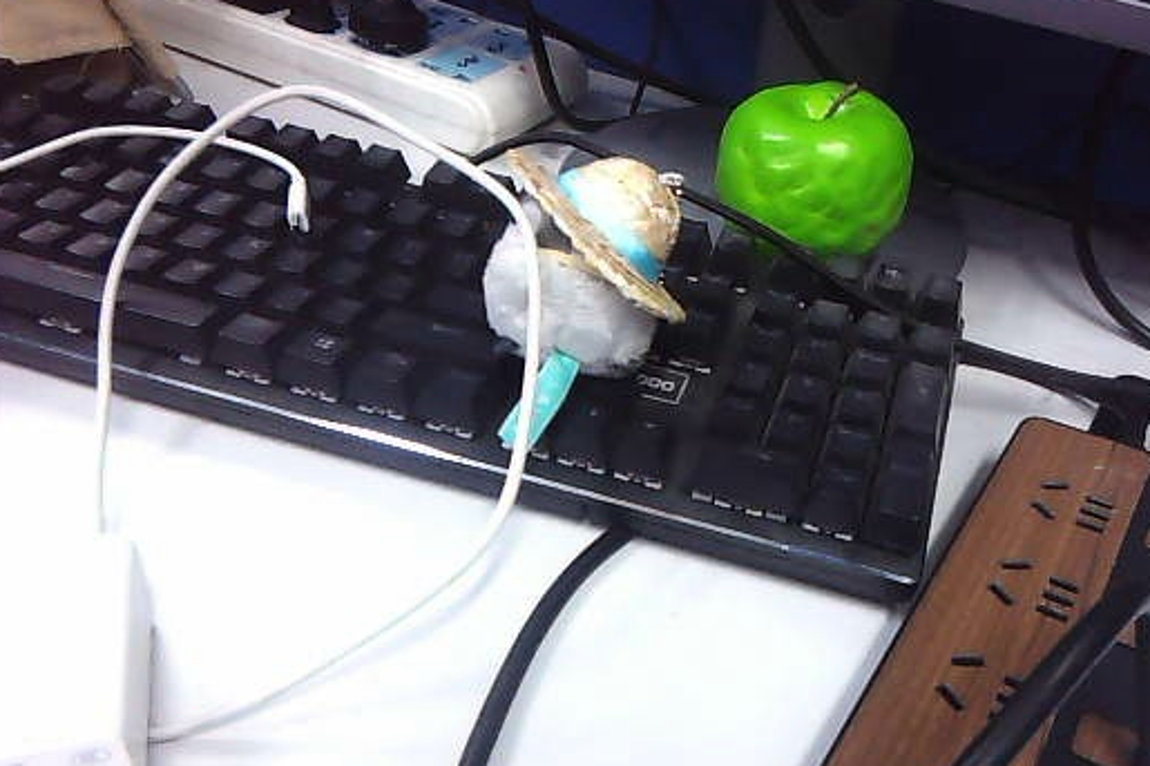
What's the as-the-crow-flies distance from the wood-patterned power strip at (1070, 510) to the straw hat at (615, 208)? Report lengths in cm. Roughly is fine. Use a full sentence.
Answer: Taking depth into account, the wood-patterned power strip at (1070, 510) and the straw hat at (615, 208) are 17 centimeters apart.
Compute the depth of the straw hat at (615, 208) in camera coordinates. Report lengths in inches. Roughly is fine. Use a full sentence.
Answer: The camera sees the straw hat at (615, 208) at a depth of 12 inches.
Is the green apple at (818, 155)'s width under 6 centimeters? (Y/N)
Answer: N
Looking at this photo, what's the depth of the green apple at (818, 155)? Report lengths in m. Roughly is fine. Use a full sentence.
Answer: From where the picture was taken, the green apple at (818, 155) is about 0.39 meters away.
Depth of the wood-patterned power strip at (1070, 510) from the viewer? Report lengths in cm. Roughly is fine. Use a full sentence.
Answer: The wood-patterned power strip at (1070, 510) lies at roughly 32 centimeters from the camera.
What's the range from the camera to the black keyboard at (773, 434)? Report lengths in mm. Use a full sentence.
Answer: The depth of the black keyboard at (773, 434) is 321 millimeters.
